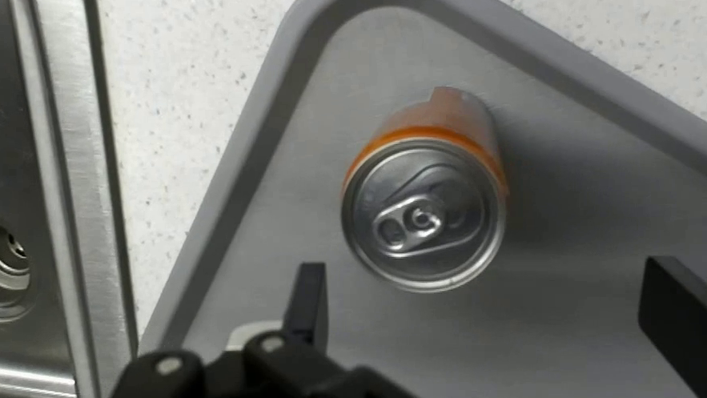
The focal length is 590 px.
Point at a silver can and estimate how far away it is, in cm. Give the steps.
Position in the image: (423, 210)
Edges: (342, 212), (503, 174)
Apparent span = √((503 − 342)² + (212 − 174)²) = 165 px
Physical span ≈ 5.1 cm
Depth = focal length × physical span ÷ apparent span = 590 × 5.1 ÷ 165 = 18.2 cm
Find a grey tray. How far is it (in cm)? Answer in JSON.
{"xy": [634, 184], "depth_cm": 26.5}
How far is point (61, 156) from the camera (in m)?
0.305
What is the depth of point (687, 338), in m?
0.137
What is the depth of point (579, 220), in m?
0.275
